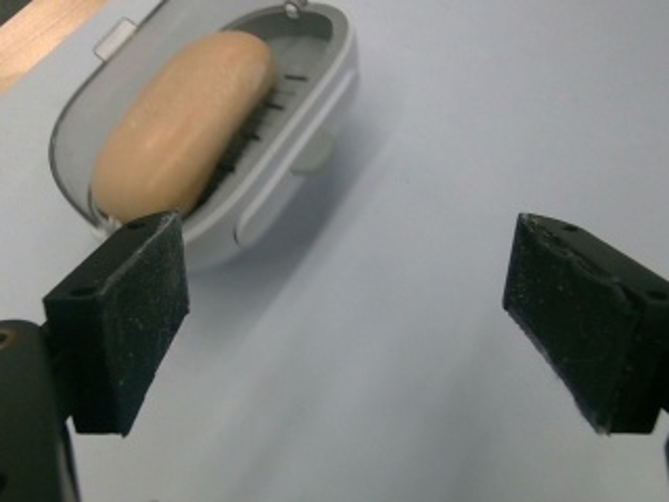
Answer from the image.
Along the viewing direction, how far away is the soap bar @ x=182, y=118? I'd say 6.4 in.
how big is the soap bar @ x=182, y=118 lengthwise It's about 3.4 in long.
